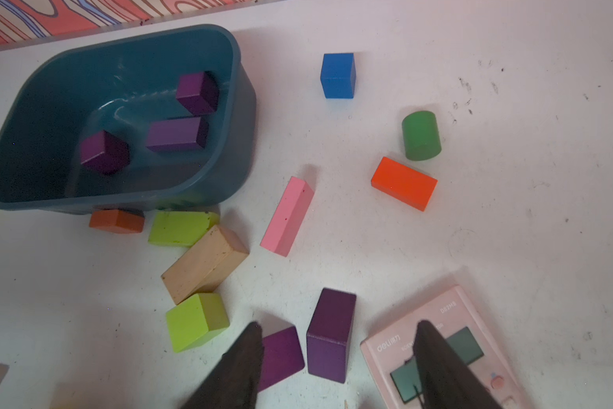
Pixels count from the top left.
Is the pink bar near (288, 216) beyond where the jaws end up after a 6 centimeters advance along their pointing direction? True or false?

true

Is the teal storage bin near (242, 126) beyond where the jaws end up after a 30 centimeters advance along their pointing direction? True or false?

false

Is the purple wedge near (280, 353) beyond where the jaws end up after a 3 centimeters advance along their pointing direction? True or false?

true

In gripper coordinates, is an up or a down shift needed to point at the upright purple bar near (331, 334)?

down

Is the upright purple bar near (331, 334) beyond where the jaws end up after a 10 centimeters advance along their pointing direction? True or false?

false

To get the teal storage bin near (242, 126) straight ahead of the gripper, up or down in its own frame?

up

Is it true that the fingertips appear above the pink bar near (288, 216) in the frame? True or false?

false

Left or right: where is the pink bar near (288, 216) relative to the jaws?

left

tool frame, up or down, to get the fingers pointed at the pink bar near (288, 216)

down

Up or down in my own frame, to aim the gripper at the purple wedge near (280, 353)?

down

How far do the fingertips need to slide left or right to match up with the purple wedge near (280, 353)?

4.4 centimeters to the left

